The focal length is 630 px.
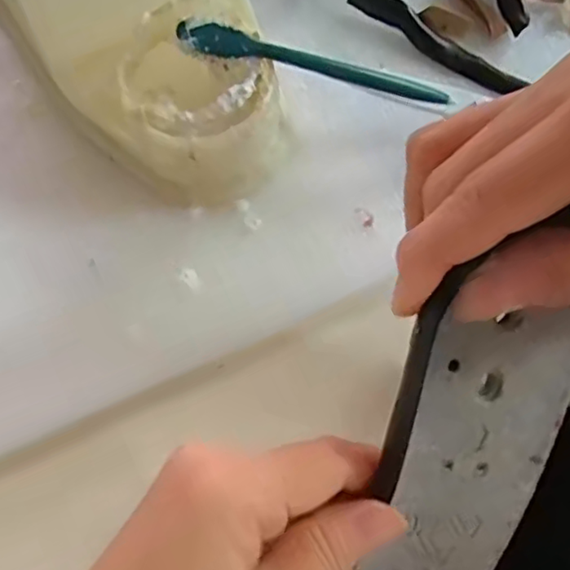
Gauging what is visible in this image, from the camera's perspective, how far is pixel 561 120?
147mm

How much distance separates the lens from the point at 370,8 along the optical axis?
335 mm

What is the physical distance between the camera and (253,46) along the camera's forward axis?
0.270 meters

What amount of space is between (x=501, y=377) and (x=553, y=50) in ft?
0.735

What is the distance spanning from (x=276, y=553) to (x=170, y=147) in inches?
6.60

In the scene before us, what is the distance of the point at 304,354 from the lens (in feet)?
0.930

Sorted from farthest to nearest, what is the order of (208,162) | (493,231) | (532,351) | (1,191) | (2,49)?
(2,49) > (1,191) > (208,162) > (532,351) > (493,231)

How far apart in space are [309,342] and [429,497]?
0.105 meters

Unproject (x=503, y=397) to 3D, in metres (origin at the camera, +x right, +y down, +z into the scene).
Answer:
(0.065, 0.034, 0.191)

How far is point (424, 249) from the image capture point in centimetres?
16.6

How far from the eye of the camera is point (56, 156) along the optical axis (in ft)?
1.016

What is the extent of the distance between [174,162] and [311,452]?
148 millimetres

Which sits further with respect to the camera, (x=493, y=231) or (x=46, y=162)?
(x=46, y=162)

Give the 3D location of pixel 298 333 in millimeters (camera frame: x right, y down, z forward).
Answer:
(6, 22, 290)

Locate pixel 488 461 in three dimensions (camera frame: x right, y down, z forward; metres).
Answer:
(0.062, 0.054, 0.195)

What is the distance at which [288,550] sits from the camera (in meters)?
0.176

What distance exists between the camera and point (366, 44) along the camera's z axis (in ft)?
1.092

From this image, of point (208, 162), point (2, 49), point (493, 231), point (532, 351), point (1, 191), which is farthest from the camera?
point (2, 49)

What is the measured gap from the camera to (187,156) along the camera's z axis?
269 millimetres

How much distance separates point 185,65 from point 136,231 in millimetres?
81

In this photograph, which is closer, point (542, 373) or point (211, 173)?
point (542, 373)

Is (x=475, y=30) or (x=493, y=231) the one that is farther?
(x=475, y=30)

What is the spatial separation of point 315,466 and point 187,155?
14.8 centimetres
